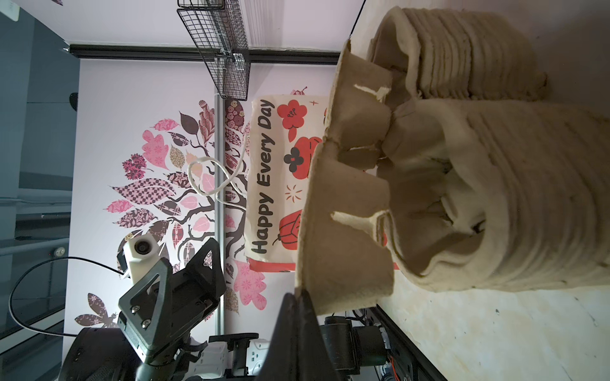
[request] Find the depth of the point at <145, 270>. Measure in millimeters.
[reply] roughly 292 mm
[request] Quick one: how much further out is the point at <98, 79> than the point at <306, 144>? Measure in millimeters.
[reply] roughly 473 mm
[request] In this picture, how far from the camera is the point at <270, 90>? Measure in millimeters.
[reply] roughly 792 mm
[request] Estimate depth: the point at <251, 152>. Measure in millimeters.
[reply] roughly 260 mm
